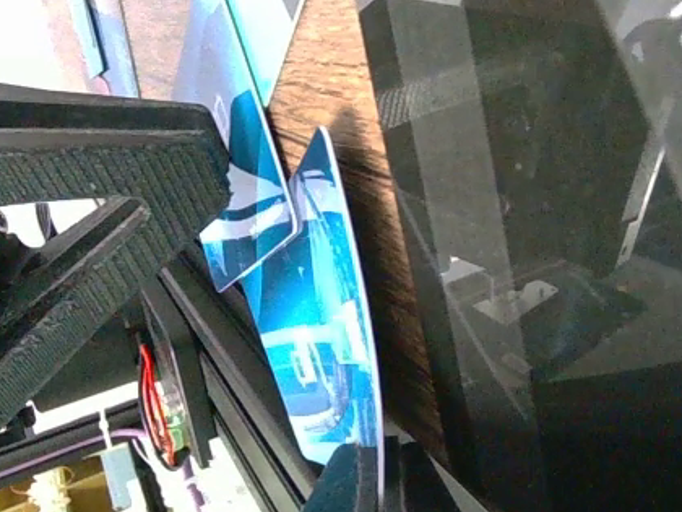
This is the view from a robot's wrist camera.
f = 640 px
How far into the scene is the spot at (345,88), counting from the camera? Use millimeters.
about 82 mm

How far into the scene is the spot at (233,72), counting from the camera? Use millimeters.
about 121 mm

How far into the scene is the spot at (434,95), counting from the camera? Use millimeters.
about 64 mm

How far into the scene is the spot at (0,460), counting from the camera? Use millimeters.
about 593 mm

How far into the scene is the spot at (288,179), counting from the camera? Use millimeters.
about 111 mm

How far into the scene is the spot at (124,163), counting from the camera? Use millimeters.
about 111 mm

